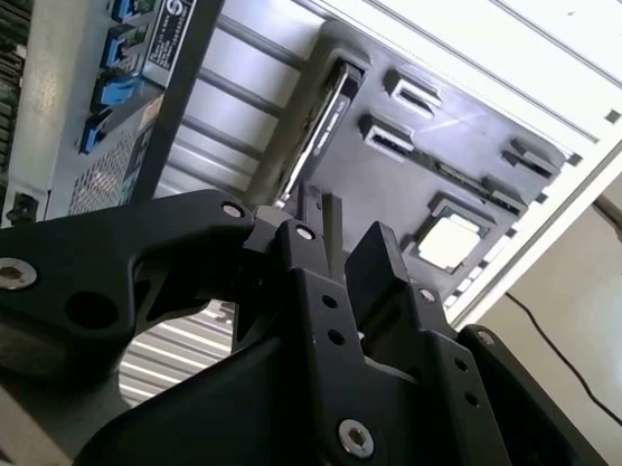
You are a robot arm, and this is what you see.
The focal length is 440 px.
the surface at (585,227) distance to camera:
135.1 cm
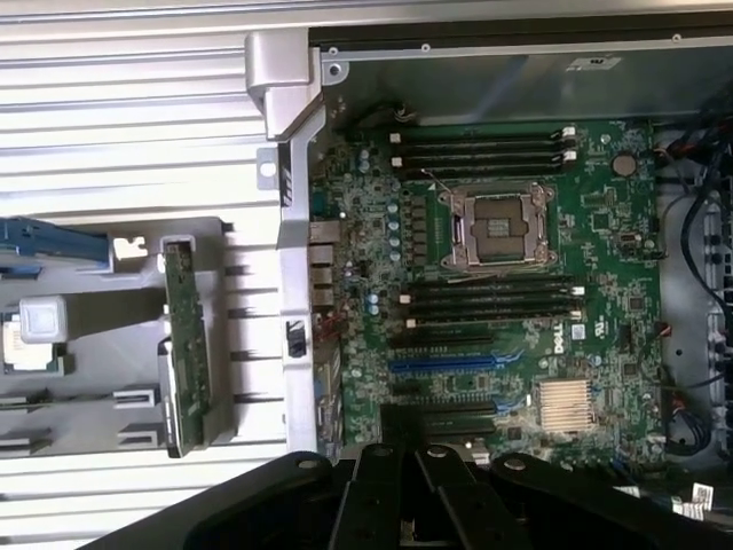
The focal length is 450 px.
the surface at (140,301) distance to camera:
38.1 cm
